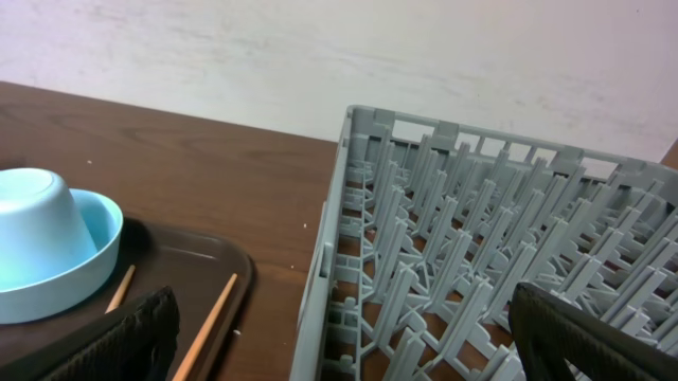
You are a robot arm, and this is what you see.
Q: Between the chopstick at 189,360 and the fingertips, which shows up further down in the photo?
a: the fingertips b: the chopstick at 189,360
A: b
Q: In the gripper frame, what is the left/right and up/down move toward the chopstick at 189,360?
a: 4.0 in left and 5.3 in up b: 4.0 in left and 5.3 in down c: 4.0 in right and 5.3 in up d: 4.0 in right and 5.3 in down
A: b
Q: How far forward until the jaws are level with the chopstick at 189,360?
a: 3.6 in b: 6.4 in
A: a
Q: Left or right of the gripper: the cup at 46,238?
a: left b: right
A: a
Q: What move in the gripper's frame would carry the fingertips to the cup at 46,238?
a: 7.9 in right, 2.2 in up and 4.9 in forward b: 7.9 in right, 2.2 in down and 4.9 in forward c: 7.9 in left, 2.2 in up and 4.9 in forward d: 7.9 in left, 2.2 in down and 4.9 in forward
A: d
